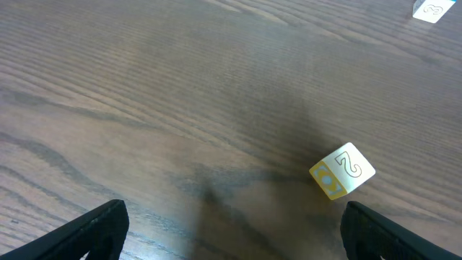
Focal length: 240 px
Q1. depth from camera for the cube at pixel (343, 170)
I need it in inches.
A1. Estimated at 6.7 inches.

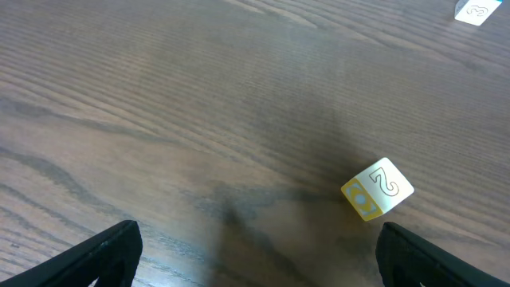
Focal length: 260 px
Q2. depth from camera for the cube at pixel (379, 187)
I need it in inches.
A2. Estimated at 6.7 inches.

